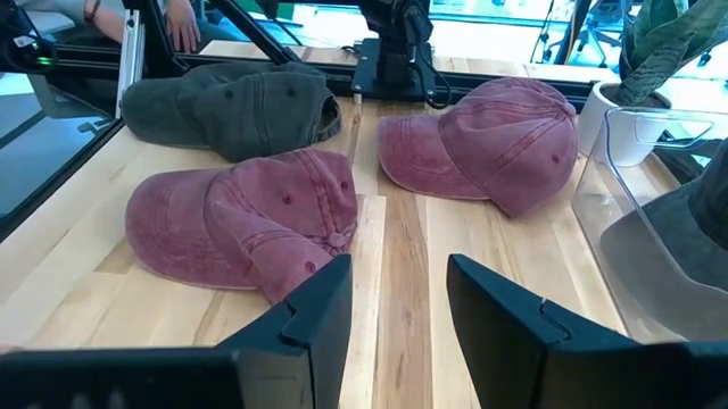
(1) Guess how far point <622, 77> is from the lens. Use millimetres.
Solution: 447 millimetres or so.
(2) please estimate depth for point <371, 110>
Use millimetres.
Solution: 560 millimetres.
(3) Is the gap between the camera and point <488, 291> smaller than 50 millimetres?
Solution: nope
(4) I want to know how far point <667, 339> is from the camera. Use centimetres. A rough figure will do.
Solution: It's roughly 31 centimetres from the lens.
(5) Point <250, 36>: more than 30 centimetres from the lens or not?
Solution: yep
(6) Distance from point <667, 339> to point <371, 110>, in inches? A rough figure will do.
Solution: Roughly 17 inches in a straight line.
